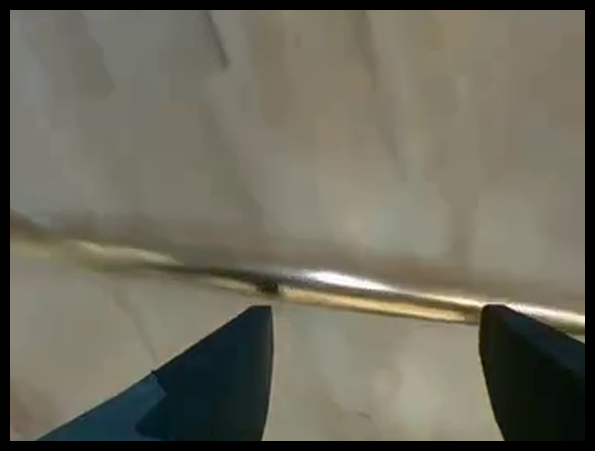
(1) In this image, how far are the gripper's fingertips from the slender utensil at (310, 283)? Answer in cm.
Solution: 2.1 cm.
